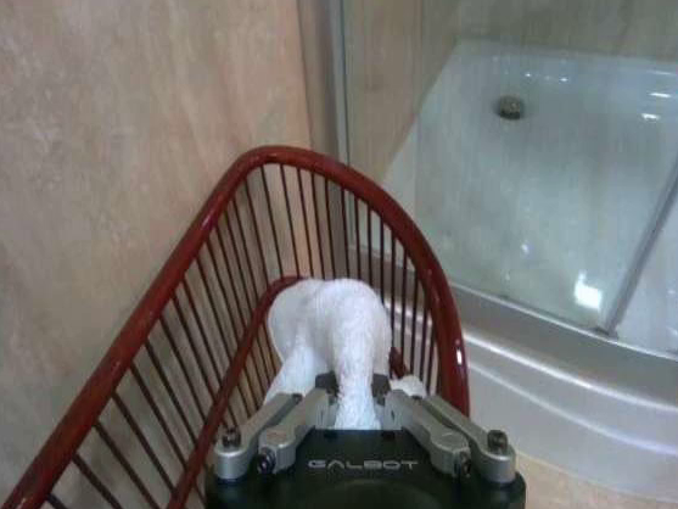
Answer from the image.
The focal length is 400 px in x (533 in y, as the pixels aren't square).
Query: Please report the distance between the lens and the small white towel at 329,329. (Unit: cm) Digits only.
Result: 20.6
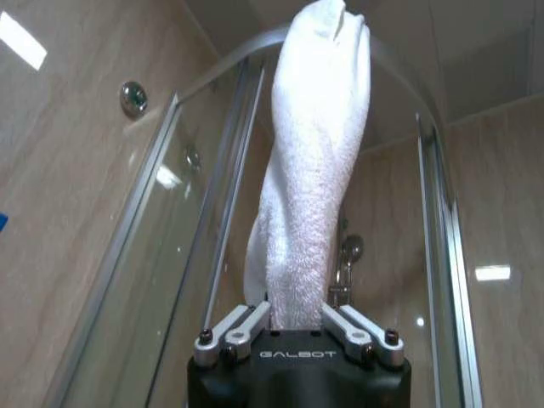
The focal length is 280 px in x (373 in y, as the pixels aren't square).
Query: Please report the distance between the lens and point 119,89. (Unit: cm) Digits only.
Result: 94.4
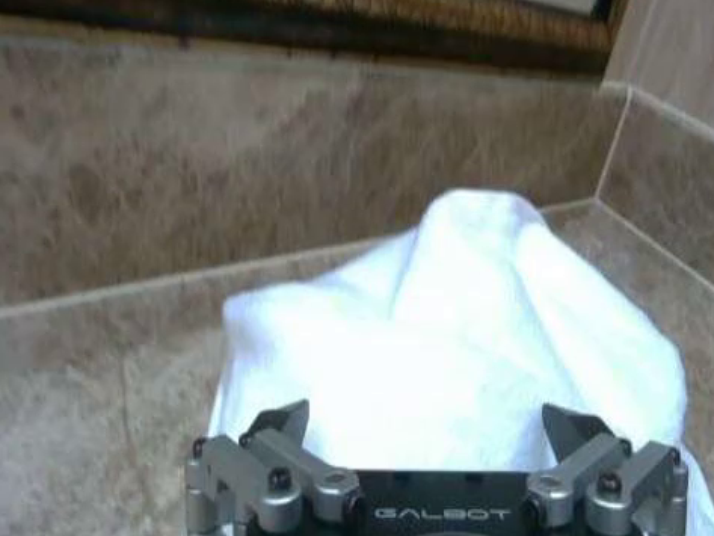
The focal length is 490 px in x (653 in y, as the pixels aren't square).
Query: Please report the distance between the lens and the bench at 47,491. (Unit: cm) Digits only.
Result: 22.5
